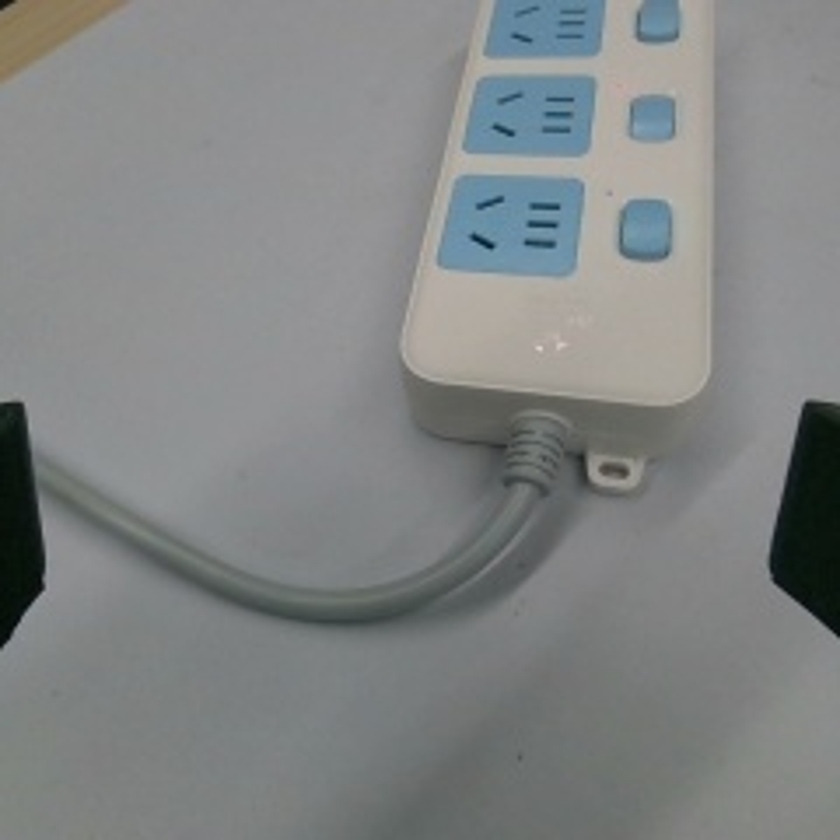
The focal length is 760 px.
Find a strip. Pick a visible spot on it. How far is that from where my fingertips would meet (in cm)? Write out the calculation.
Where the fingertips would meet: pixel (418, 434), depth ≈ 11.2 cm
Strip: pixel (561, 225), depth ≈ 19.4 cm
Forward = object depth - fingertip depth = 19.4 - 11.2 = 8.2 cm
Right of the fingertips ≈ 4.4 cm
Down from the fingertips ≈ -5.2 cm
Straight-line distance = sqrt(forward^2 + right^2 + down^2) = sqrt(8.2^2 + 4.4^2 + (-5.2)^2) = 10.7 cm
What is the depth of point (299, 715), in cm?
17.3
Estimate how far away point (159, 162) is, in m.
0.28
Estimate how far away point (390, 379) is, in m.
0.21
